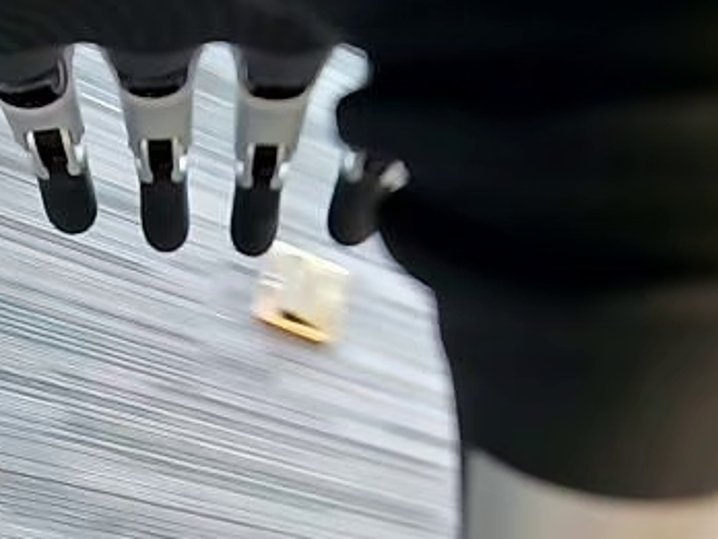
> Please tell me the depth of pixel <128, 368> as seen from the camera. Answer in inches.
23.5 inches.
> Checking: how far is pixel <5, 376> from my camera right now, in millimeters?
529 millimeters.
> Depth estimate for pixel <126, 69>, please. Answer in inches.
4.3 inches.
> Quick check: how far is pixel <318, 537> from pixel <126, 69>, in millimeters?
647 millimeters.
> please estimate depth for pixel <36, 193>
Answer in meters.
0.587 meters.
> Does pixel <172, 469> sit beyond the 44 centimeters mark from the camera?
Yes.
